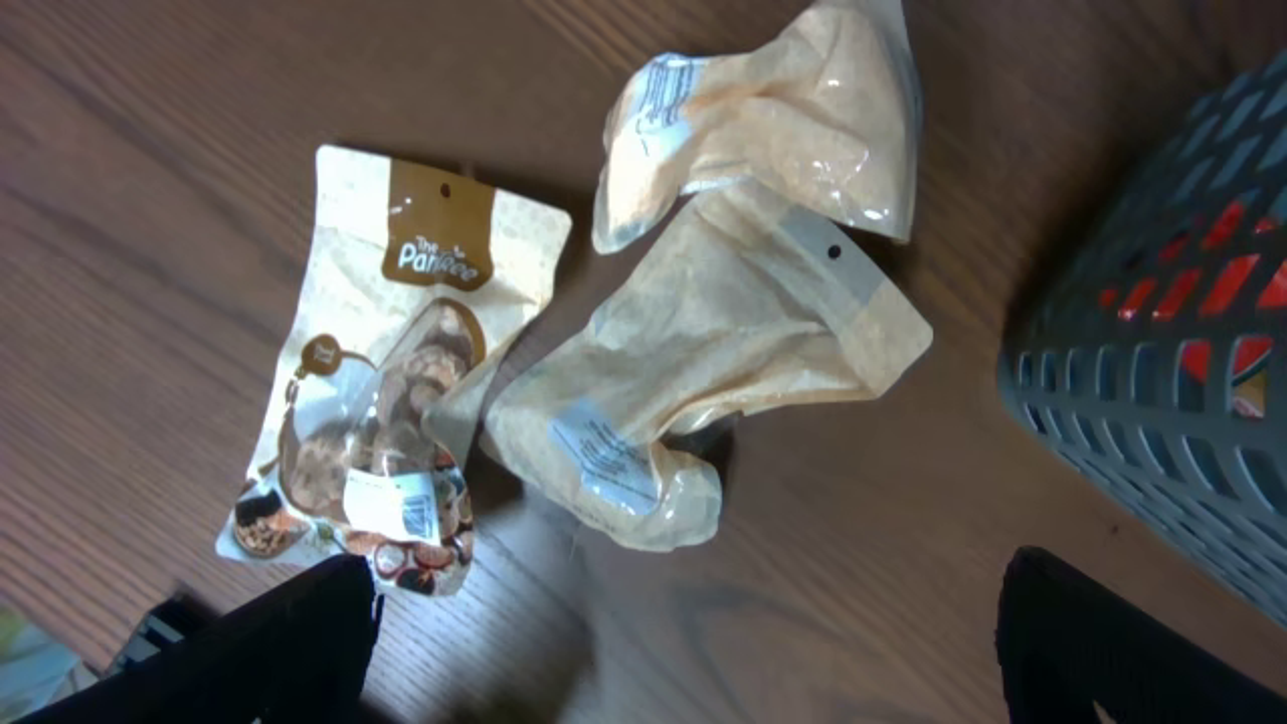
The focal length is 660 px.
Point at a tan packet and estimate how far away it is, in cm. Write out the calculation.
Pixel: (793, 117)
Opposite edges: (605, 131), (919, 118)
Size in pixels = sqrt((919 - 605)**2 + (131 - 118)**2) = 314 px
Physical size ~ 16.4 cm
Depth = focal length * physical size / size in pixels = 660 * 16.4 / 314 = 34.5 cm
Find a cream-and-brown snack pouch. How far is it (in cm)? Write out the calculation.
Pixel: (757, 320)
Opposite edges: (574, 509), (845, 238)
Size in pixels = sqrt((845 - 574)**2 + (509 - 238)**2) = 383 px
Physical size ~ 20.2 cm
Depth = focal length * physical size / size in pixels = 660 * 20.2 / 383 = 34.8 cm
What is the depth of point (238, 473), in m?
0.371
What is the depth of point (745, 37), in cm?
37.3
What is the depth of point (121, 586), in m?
0.370
